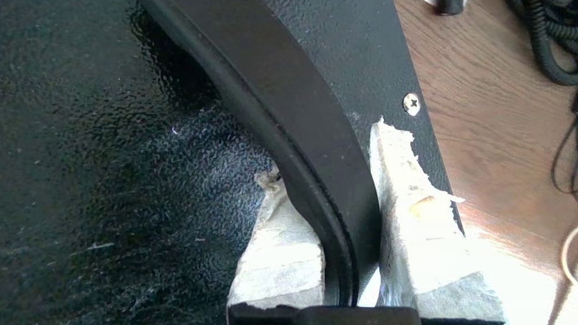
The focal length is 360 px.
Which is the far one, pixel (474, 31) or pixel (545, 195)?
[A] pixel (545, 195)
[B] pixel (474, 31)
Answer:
A
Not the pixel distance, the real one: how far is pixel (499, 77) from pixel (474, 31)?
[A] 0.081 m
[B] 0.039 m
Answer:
A
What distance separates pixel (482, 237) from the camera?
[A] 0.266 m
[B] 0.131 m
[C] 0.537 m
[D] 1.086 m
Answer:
C
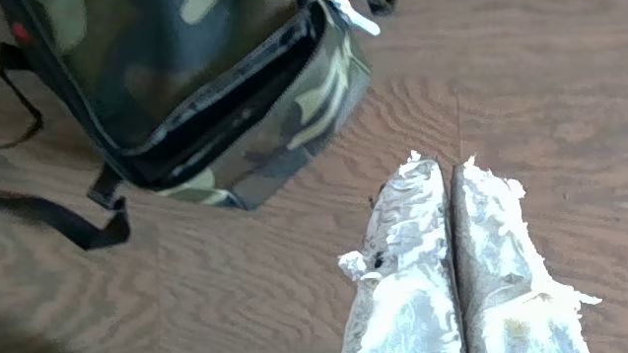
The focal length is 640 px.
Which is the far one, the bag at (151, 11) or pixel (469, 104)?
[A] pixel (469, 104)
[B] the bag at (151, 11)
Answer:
A
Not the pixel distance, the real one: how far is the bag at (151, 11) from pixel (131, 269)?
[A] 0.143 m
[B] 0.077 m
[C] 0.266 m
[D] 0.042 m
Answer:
C
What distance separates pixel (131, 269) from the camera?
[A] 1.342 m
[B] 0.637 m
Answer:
B
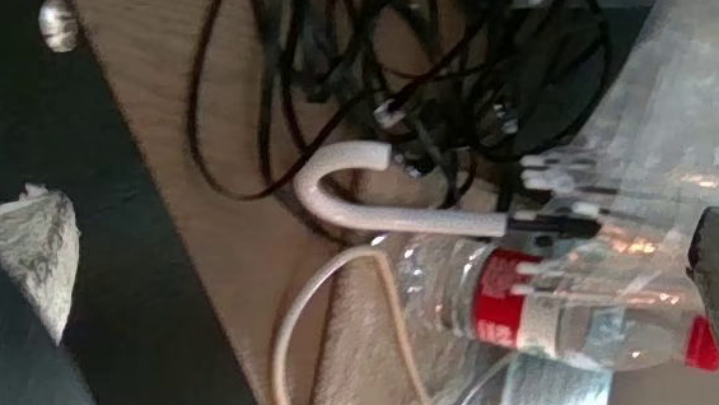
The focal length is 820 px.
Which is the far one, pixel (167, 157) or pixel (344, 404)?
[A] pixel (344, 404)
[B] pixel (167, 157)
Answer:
A
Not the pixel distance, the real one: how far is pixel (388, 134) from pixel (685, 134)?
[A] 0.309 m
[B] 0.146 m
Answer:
B
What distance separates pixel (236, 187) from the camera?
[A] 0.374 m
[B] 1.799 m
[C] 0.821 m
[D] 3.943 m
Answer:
A
